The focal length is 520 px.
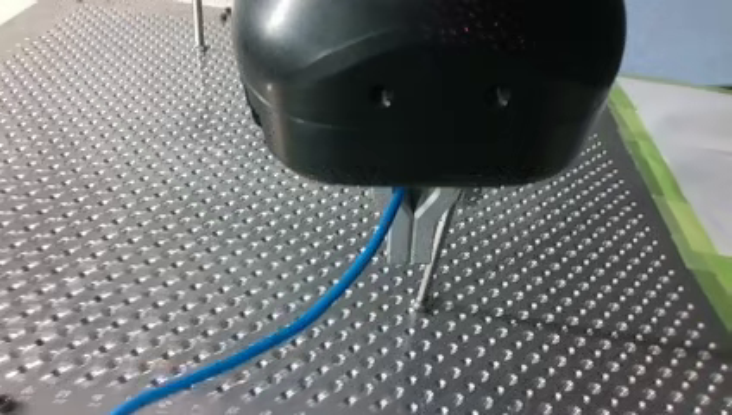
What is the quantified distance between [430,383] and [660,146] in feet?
1.632

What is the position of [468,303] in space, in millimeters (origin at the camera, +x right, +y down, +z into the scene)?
(76, 62, 411)

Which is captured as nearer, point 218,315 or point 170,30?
point 218,315

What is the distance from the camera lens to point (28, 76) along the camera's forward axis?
1.908 ft

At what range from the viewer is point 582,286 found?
17.67 inches

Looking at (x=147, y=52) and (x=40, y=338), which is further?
(x=147, y=52)

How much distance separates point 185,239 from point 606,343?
13.36 inches

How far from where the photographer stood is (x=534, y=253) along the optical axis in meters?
0.468

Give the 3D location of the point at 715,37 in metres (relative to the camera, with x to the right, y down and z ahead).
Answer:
(0.562, -0.305, 0.857)

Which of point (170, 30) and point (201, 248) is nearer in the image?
point (201, 248)

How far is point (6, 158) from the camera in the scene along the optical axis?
47.0 centimetres

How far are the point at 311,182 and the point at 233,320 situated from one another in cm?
17.9

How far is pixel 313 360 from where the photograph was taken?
352 mm

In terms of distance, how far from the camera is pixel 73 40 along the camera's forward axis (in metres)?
0.663

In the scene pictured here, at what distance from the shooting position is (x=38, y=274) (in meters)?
0.377

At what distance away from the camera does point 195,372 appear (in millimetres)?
307

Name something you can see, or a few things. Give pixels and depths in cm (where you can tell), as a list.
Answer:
- thin post [430, 275]: 38.3 cm
- blue cable [285, 332]

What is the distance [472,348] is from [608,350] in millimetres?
106
